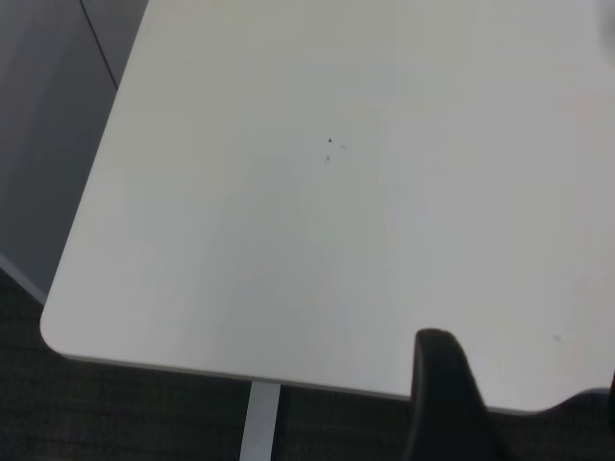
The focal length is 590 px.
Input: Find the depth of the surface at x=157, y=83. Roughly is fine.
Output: 61 centimeters
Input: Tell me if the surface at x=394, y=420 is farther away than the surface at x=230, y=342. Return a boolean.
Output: true
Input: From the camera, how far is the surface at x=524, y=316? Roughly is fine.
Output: 49 centimeters
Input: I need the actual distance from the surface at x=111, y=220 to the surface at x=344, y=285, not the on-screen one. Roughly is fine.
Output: 22 centimeters
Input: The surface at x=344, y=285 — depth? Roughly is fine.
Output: 51 centimeters
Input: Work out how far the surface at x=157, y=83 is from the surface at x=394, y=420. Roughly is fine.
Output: 102 centimeters
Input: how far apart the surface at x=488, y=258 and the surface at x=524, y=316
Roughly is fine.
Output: 6 centimeters
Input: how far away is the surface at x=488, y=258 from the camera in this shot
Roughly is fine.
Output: 52 centimeters
